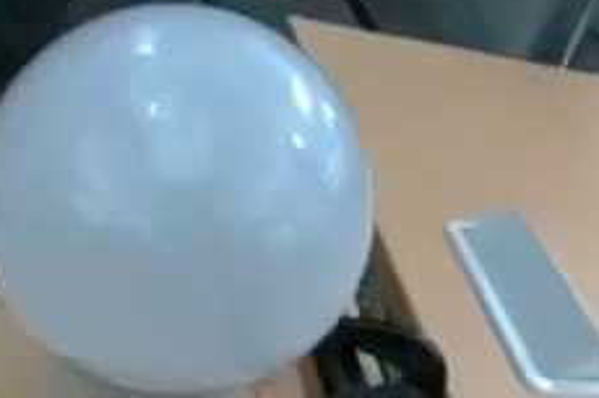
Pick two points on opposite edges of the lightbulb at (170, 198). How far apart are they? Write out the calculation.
True span ≈ 6.1 cm
Endpoints: (97, 19), (247, 384)
Span in pixels = √((247 - 97)² + (384 - 19)²) = 395 px
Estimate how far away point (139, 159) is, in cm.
11.8
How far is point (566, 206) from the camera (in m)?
0.75
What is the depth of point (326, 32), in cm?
91.0
